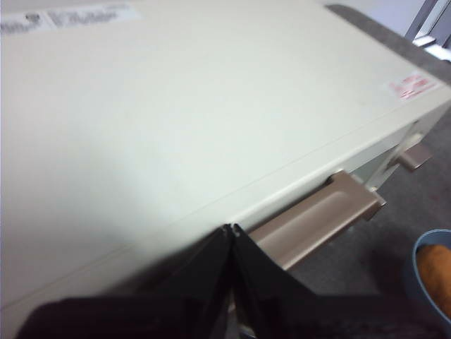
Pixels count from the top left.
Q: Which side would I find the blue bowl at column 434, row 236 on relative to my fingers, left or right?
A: Right.
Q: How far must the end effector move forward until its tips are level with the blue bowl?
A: 0.215 m.
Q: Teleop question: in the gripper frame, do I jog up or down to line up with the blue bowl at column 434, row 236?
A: Down.
